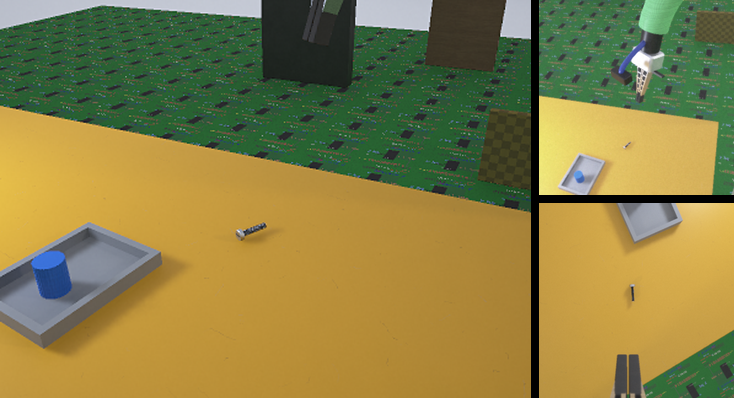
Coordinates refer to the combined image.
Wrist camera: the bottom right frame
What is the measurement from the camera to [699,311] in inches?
12.69

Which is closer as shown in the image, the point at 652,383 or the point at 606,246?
the point at 606,246

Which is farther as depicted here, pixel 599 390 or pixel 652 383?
pixel 652 383

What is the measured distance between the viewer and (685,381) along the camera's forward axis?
1.095m

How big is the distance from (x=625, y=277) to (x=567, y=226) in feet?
0.477

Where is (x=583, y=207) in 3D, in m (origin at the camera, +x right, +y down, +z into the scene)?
(-0.101, -0.177, 0.298)

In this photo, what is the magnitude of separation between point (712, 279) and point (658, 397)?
1027mm

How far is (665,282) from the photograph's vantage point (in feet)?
1.033

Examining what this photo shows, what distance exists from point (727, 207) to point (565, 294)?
35.8 centimetres

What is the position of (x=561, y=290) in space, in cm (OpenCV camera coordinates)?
(-14.3, -1.9, 29.7)

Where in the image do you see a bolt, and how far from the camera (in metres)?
[632,291], 0.302 metres

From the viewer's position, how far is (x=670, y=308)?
31.7cm

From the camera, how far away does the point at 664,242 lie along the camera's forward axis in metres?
0.313

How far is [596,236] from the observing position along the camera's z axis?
0.301 meters

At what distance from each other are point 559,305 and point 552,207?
0.185 metres

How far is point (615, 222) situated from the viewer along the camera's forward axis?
0.997 ft

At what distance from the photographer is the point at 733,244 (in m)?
0.326
